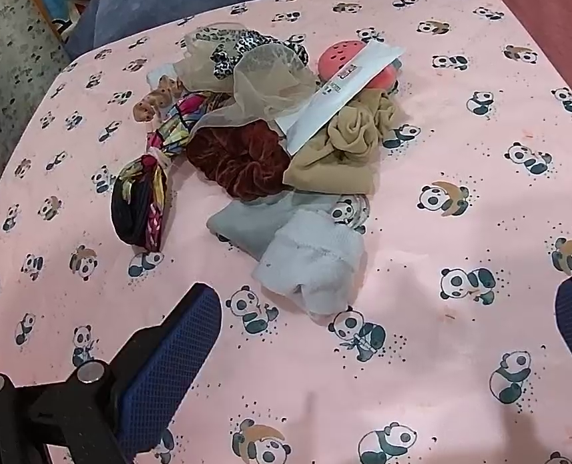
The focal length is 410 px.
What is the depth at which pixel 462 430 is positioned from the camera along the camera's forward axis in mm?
196

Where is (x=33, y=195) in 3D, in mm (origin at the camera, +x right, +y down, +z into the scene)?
(-301, -27, 415)

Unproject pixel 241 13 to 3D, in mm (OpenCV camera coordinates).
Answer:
(-73, -290, 501)

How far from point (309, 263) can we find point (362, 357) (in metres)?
0.07

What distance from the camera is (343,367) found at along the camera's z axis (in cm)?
23.7

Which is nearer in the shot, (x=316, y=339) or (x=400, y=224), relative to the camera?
(x=316, y=339)

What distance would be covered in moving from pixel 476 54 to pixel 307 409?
13.89 inches

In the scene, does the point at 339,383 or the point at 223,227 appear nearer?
the point at 339,383

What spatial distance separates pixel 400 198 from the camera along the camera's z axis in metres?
0.28

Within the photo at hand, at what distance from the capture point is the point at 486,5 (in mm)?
393

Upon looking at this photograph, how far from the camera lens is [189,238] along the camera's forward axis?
1.049 feet

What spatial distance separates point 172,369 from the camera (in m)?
0.10

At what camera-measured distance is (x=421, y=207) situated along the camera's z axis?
0.904 ft

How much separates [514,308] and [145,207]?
27.0 cm

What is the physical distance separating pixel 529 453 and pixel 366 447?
9.1 cm

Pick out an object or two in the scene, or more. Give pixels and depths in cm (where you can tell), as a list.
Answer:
- beige stocking [344, 143]: 27.3 cm
- grey sock [311, 257]: 23.6 cm
- white paper strip [344, 97]: 28.5 cm
- dark red scrunchie [237, 157]: 30.7 cm
- pink panda tablecloth [451, 397]: 20.8 cm
- patterned hair tie [144, 197]

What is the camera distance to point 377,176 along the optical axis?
11.87 inches

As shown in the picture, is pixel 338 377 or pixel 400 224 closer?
pixel 338 377
